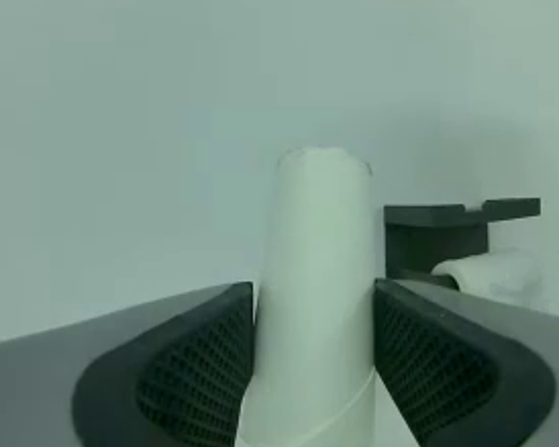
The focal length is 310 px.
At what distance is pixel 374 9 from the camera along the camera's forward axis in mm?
326

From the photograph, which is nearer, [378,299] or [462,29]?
[378,299]

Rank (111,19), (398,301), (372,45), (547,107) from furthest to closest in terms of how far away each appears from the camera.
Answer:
1. (547,107)
2. (372,45)
3. (111,19)
4. (398,301)

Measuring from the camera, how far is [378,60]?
331 mm

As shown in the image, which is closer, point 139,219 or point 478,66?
point 139,219

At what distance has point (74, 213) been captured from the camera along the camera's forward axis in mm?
280

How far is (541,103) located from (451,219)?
384 mm

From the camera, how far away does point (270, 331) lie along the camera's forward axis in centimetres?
10.6

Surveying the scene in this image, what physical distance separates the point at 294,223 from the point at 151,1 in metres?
0.33

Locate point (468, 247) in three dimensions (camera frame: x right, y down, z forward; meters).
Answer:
(0.248, 0.044, 0.377)

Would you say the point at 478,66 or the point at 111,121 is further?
the point at 478,66

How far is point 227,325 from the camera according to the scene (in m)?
0.09

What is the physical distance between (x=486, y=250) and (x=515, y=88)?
273 mm

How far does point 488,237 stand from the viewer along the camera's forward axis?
15.24 inches

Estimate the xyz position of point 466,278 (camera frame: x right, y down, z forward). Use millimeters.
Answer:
(181, 63, 281)

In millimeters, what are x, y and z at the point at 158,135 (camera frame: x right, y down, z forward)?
(-122, -82, 289)

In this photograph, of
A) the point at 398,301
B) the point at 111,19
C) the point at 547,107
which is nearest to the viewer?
the point at 398,301

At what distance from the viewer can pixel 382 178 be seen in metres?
0.34

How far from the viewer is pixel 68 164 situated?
10.81 inches

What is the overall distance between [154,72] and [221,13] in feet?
0.34

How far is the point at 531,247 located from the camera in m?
0.41

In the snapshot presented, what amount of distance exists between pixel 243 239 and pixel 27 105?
0.27 metres

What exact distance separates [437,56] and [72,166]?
1.539 feet
